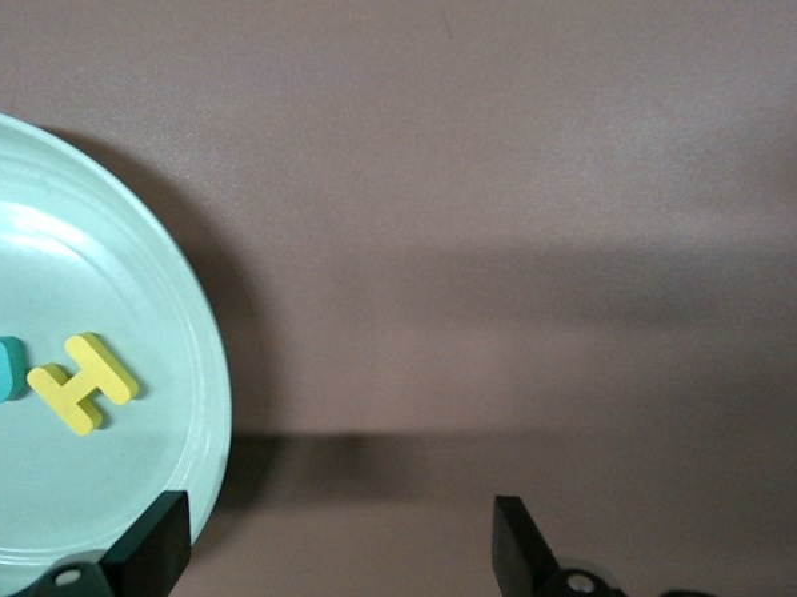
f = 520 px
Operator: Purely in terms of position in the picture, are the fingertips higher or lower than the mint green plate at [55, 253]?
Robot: lower
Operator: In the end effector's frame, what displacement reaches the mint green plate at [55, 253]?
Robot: 4.4 in to the left, 3.4 in up, 1.5 in forward
